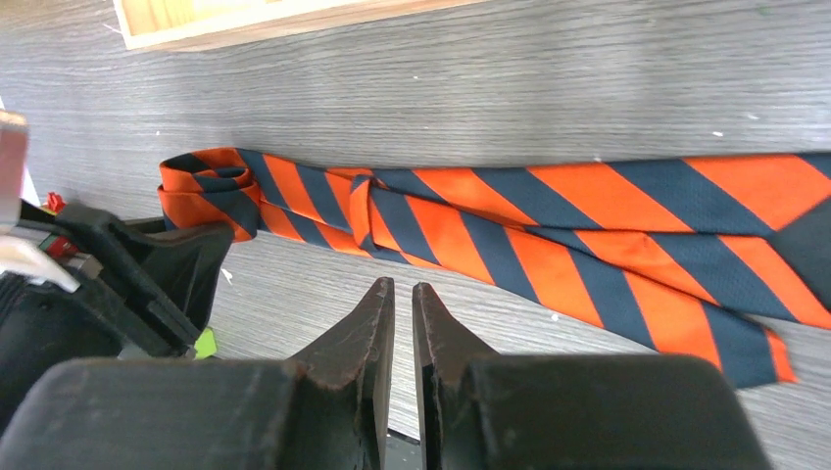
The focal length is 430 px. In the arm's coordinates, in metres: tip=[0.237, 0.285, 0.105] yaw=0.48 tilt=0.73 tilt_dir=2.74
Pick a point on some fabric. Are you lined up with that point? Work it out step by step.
Fabric: pixel (624, 242)
Going straight down, the gripper lands at: (485, 229)
Offset right in the image ~ 0.064 m
Offset up in the image ~ 0.003 m
Image right, in the arm's axes = (cos(yaw), sin(yaw)) = (cos(0.48), sin(0.48)) = (0.887, 0.462)
Image up, in the arm's axes = (-sin(yaw), cos(yaw)) = (-0.462, 0.887)
Move = offset right * image right + offset up * image up = 0.064 * (0.887, 0.462) + 0.003 * (-0.462, 0.887) = (0.055, 0.032) m
Goal = tip + move = (0.237, 0.285) + (0.055, 0.032) = (0.292, 0.317) m
Distance to move = sqrt(0.055**2 + 0.032**2) = 0.064 m
Lined up (within 0.02 m)? 0.064 >= 0.02, so no
